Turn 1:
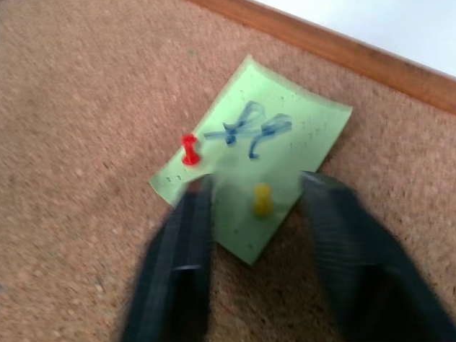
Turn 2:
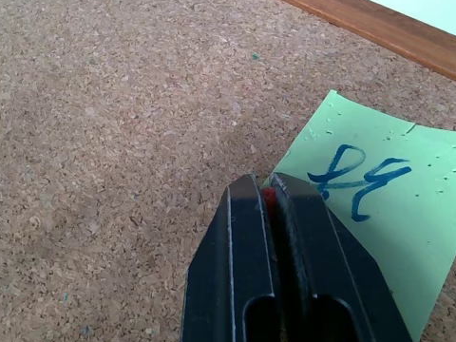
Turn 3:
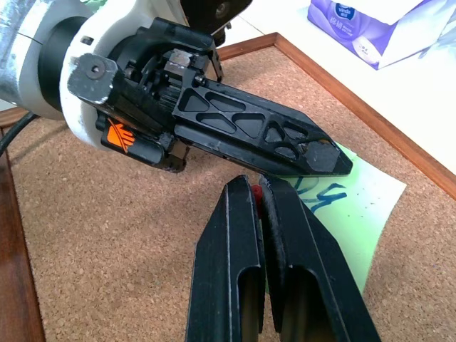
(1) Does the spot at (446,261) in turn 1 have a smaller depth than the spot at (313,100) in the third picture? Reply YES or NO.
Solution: YES
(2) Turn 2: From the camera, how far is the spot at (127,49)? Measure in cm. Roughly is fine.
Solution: around 15 cm
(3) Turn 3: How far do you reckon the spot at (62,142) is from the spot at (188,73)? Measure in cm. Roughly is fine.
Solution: around 14 cm
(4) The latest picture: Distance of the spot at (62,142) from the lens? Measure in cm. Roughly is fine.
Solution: around 21 cm
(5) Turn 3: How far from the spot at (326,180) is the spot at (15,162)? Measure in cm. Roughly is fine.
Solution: around 21 cm
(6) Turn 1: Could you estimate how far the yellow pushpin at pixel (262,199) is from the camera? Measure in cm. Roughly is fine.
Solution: around 11 cm
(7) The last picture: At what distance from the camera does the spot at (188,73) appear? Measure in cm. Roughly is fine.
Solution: around 12 cm
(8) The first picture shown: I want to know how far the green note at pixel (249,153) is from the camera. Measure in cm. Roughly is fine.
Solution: around 11 cm
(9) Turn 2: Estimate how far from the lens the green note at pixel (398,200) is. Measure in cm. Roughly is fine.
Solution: around 10 cm
